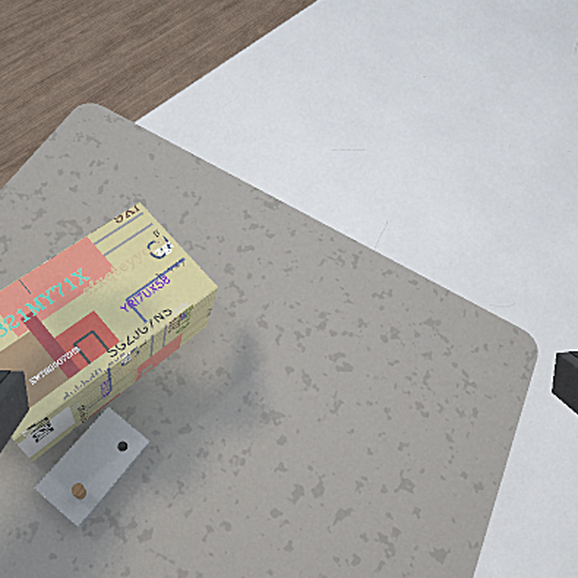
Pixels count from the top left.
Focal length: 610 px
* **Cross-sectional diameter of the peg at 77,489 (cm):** 0.7 centimetres
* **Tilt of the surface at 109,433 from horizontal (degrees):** 0°
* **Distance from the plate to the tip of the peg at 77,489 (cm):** 1.7 centimetres
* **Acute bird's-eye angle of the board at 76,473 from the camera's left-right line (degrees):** 55°
